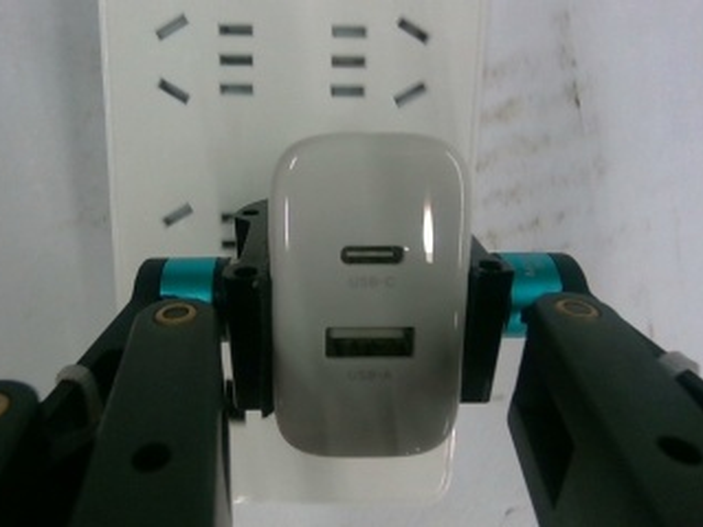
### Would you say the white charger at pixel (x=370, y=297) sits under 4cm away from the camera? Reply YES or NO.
NO

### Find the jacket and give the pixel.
can't see any jacket

